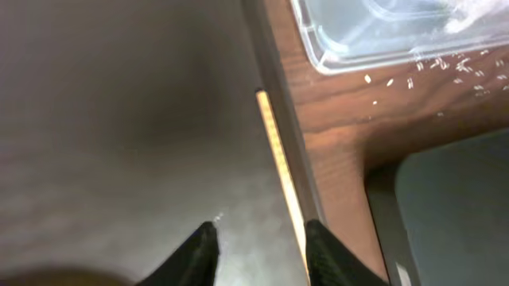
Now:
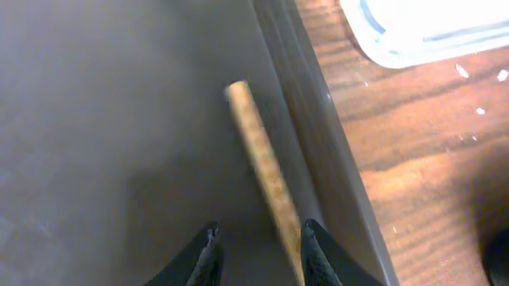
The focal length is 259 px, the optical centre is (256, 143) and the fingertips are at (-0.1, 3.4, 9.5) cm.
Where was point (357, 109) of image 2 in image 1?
[305, 98]
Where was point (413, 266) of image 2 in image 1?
[327, 184]
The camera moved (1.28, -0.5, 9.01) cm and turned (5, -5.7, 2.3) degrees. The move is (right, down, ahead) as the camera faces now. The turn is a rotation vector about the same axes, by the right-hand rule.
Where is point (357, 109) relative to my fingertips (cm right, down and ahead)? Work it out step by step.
Same point in image 1: (305, 98)
Lens distortion: small
Corrected for the turn = (305, 98) rotated by (-5, 5.7, -2.3) degrees = (330, 118)
Shift in x = 330 − 357 = -27 px
Pixels from centre = 330 − 256 = 74 px
Depth = (focal length × move right − pixels from centre × move ahead) / shift = (259 × 1.28 − 74 × 9.01) / (-27) = (331.52 − 666.74) / (-27) = -335.22 / (-27) = 12.4 cm
Right of the camera = (x − centre x) × depth / focal length = (357 − 256) × 12.4 / 259 = 4.8 cm
Down from the camera = (y − centre y) × depth / focal length = (109 − 143) × 12.4 / 259 = -1.6 cm
From the fingertips = (right, down, depth) − fingertips = (4.8, -1.6, 12.4) − (-0.1, 3.4, 9.5) = (4.9, -5.0, 2.9) cm
Is that point where the fingertips would close? no
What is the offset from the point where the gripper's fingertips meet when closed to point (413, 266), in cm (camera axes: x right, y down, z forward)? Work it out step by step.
Same point in image 1: (327, 184)
Lens distortion: small
Corrected for the turn = (327, 184) rotated by (-5, 5.7, -2.3) degrees = (359, 206)
Shift in y = 206 − 266 = -60 px
Pixels from centre = 206 − 143 = 63 px
Depth = (focal length × move down − pixels from centre × move ahead) / shift = (259 × (-0.5) − 63 × 9.01) / (-60) = (-129.5 − 567.63) / (-60) = -697.13 / (-60) = 11.6 cm
Right of the camera = (x − centre x) × depth / focal length = (413 − 256) × 11.6 / 259 = 7.0 cm
Down from the camera = (y − centre y) × depth / focal length = (266 − 143) × 11.6 / 259 = 5.5 cm
From the fingertips = (right, down, depth) − fingertips = (7.0, 5.5, 11.6) − (-0.1, 3.4, 9.5) = (7.1, 2.1, 2.1) cm
Is that point where the fingertips would close? no
